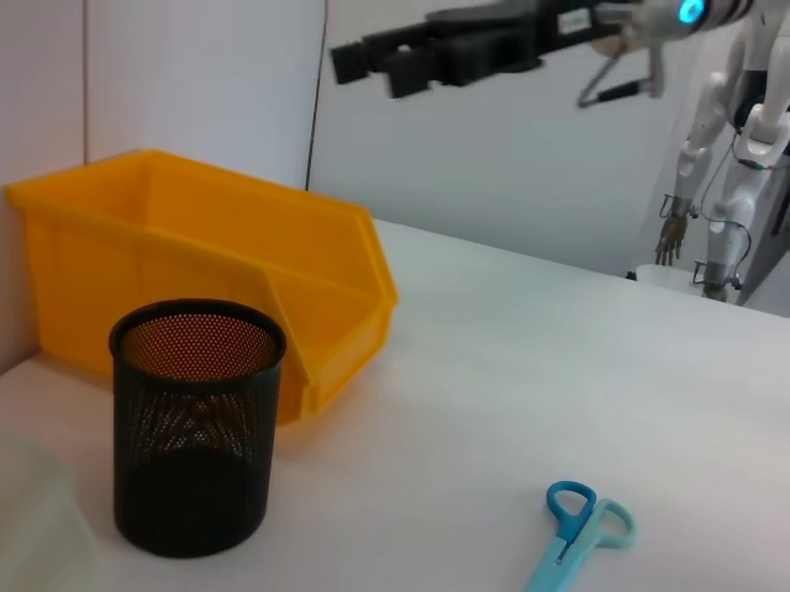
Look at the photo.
**Planning a pinch grasp on the pen holder: how wide is it?
A. 120 mm B. 314 mm C. 194 mm D. 74 mm**
D. 74 mm

**Quick question, how long is the pen holder?
A. 186 mm B. 399 mm C. 127 mm D. 273 mm**
C. 127 mm

**Work out how far the scissors is from the camera's viewpoint.
A. 296 mm B. 149 mm C. 210 mm D. 417 mm**
D. 417 mm

